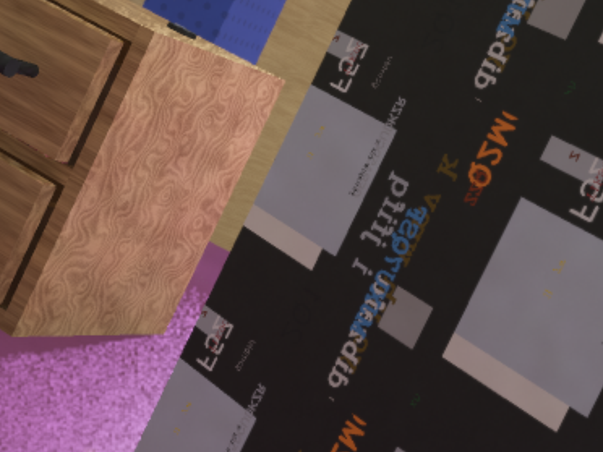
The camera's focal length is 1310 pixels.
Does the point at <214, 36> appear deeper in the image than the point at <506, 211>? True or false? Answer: true
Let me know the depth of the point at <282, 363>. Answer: 0.422 m
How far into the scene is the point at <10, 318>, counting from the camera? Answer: 0.776 m
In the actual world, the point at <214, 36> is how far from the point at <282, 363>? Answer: 2.437 m
